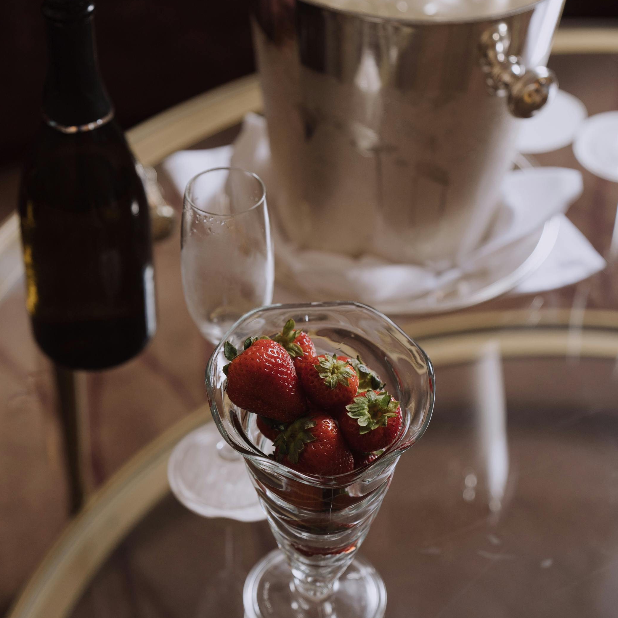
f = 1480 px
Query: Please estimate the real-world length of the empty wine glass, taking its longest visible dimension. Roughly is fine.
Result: 200 mm or so.
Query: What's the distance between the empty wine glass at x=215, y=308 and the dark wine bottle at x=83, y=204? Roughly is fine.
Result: I'd say 110 mm.
